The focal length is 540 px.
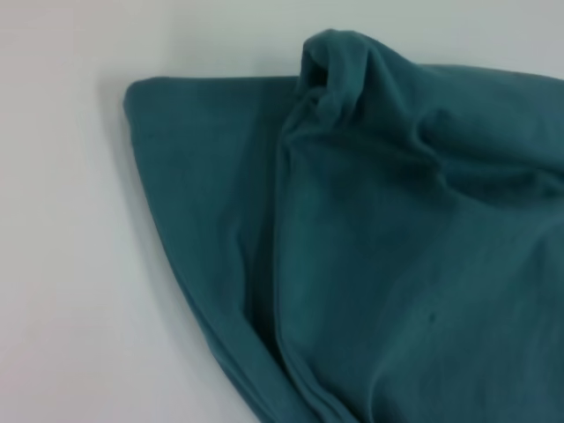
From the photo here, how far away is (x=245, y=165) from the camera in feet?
0.732

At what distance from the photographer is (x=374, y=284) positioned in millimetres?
214

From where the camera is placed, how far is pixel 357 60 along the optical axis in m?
0.187

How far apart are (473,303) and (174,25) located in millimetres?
179

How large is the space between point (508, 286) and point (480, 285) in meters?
0.018

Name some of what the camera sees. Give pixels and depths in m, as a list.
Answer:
- blue shirt [396,246]: 0.221 m

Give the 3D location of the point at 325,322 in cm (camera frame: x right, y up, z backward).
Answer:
(1.9, -4.2, -20.6)

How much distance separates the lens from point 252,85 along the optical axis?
0.236 metres

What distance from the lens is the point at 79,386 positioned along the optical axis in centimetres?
17.3

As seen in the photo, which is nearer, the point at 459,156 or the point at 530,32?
the point at 459,156

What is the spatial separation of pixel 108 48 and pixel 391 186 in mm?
132

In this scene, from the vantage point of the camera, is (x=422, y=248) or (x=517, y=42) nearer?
(x=422, y=248)

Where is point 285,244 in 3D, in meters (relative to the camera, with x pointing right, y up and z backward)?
(0.004, -0.012, -0.210)

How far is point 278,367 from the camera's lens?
0.196m

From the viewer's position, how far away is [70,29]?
0.220m

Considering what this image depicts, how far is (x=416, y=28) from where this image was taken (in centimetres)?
30.4

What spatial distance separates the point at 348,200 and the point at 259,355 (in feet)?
0.246

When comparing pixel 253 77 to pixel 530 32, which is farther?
pixel 530 32
